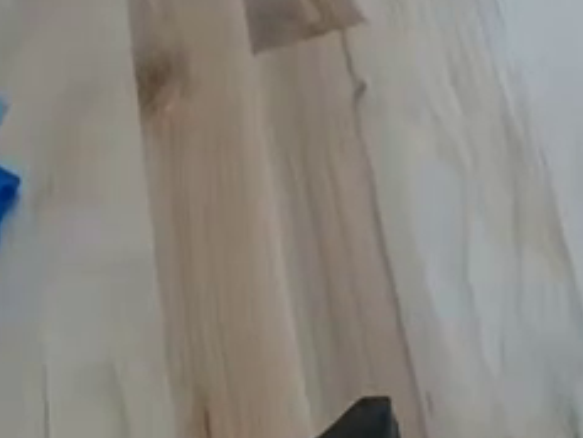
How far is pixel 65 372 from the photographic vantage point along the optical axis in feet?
0.920

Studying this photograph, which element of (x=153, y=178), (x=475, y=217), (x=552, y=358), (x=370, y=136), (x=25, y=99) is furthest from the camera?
(x=25, y=99)

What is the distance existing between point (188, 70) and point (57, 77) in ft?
0.168

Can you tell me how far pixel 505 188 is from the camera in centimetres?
24.4

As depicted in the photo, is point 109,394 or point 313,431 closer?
point 313,431

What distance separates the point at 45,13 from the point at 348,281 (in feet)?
0.534

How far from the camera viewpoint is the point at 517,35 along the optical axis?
0.259 metres

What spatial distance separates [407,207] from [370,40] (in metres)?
0.062

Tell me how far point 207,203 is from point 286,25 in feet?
0.223

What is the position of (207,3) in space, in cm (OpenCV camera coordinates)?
(-2.7, -7.6, 30.7)

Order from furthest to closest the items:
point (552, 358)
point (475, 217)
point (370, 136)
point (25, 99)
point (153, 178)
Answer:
point (25, 99)
point (153, 178)
point (370, 136)
point (475, 217)
point (552, 358)

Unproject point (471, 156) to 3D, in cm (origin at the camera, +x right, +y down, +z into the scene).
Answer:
(5.7, -2.0, 25.2)

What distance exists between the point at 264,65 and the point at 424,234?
86 mm

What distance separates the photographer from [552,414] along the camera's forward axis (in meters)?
0.218

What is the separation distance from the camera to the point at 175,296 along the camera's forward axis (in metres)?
0.274

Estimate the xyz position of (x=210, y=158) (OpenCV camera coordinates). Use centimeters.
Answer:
(-2.6, -2.0, 28.6)

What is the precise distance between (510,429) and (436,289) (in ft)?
0.159

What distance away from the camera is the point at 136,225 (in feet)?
0.946

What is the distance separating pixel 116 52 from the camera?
1.032ft

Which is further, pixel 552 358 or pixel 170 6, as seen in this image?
pixel 170 6

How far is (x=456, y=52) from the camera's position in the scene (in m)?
0.265

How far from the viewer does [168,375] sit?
0.873ft
